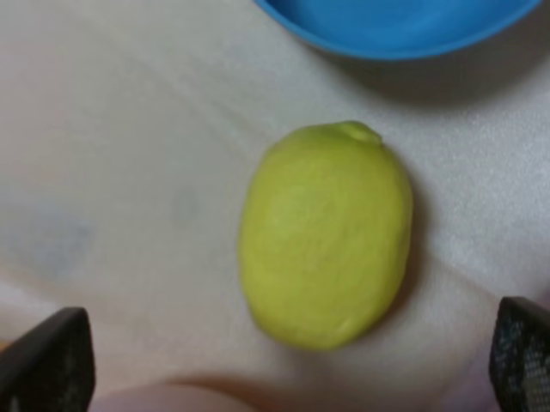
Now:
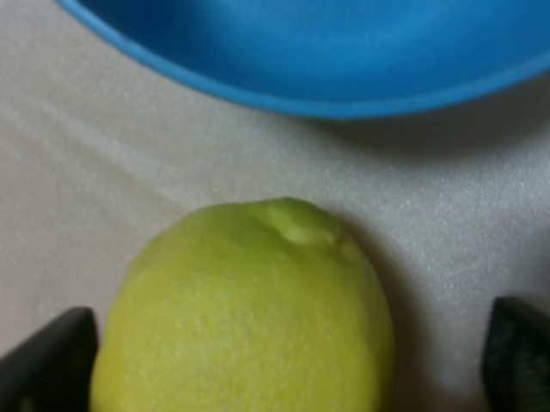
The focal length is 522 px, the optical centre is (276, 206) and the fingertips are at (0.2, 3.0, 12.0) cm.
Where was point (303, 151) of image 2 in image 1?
[355, 103]
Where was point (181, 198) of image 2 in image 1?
[276, 134]
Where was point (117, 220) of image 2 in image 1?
[235, 148]
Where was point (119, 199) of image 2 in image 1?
[237, 134]
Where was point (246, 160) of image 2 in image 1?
[318, 109]
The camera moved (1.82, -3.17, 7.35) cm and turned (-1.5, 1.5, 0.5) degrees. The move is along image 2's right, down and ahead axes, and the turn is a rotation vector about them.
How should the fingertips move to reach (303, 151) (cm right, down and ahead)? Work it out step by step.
Same point in image 1: (355, 103)
Lens distortion: small
With the camera's turn undone = (355, 103) rotated by (1.5, -1.5, -0.5) degrees = (341, 88)
Disparity in y = 88 - 151 = -63 px
Pixels from centre = 88 - 206 = -118 px
Depth = (focal length * move down - pixels from centre * move ahead) / disparity = (522 * (-3.17) - (-118) * 7.35) / (-63) = (-1654.74 - (-867.3)) / (-63) = -787.44 / (-63) = 12.5 cm
Right of the camera = (x - centre x) * depth / focal length = (303 - 276) * 12.5 / 522 = 0.6 cm
Down from the camera = (y - centre y) * depth / focal length = (151 - 206) * 12.5 / 522 = -1.3 cm
Offset = (right, down, depth) - fingertips = (0.6, -1.3, 12.5) - (0.2, 3.0, 12.0) = (0.4, -4.3, 0.5) cm
Between the fingers? no
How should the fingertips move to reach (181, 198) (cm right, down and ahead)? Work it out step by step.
Same point in image 1: (276, 134)
Lens distortion: small
With the camera's turn undone = (276, 134) rotated by (1.5, -1.5, -0.5) degrees = (262, 120)
Disparity in x = 262 - 181 = 81 px
Pixels from centre = 262 - 276 = -14 px
Depth = (focal length * move right - pixels from centre * move ahead) / disparity = (522 * 1.82 - (-14) * 7.35) / 81 = (950.04 - (-102.9)) / 81 = 1052.94 / 81 = 13.0 cm
Right of the camera = (x - centre x) * depth / focal length = (181 - 276) * 13.0 / 522 = -2.4 cm
Down from the camera = (y - centre y) * depth / focal length = (198 - 206) * 13.0 / 522 = -0.2 cm
Offset = (right, down, depth) - fingertips = (-2.4, -0.2, 13.0) - (0.2, 3.0, 12.0) = (-2.6, -3.2, 1.0) cm
Between the fingers? no
